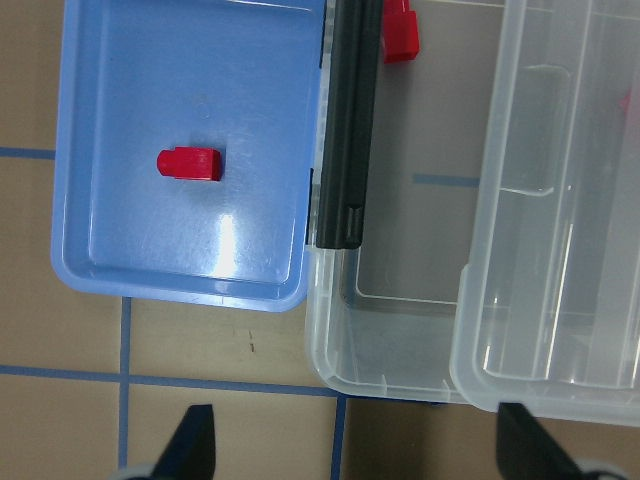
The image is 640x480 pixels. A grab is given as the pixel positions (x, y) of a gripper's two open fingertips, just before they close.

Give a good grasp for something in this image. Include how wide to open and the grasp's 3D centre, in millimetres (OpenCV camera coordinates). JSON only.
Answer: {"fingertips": [[192, 139], [192, 190]], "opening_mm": 52, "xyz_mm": [-136, -76, 475]}

